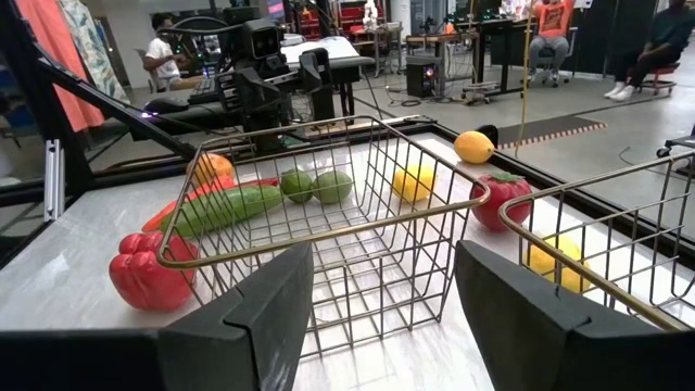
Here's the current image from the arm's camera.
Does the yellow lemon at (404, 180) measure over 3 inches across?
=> no
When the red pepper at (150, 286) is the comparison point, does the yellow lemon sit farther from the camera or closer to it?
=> farther
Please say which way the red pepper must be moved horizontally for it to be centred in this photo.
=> right
